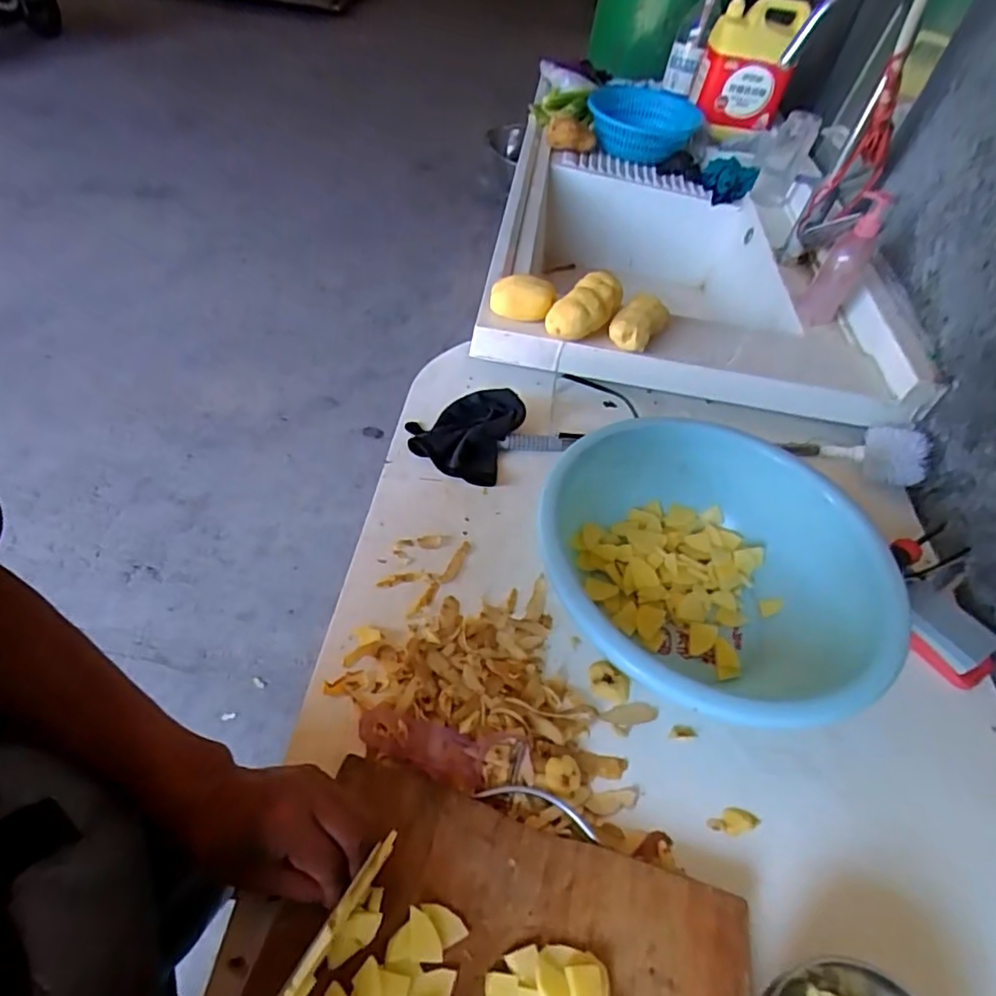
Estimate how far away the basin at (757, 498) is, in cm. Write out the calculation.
Edges: (544, 572), (901, 574)
Real span ~ 36.2 cm
Apparent span = sqrt((901 - 544)**2 + (574 - 572)**2) = 357 px
Focal length ~ 590 px
Depth = focal length * real span / apparent span = 590 * 36.2 / 357 = 59.8 cm
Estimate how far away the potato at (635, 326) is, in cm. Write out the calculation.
Edges: (660, 300), (616, 346)
Real span ~ 8.7 cm
Apparent span = sqrt((660 - 616)**2 + (346 - 300)**2) = 64 px
Depth = focal length * real span / apparent span = 590 * 8.7 / 64 = 80.2 cm
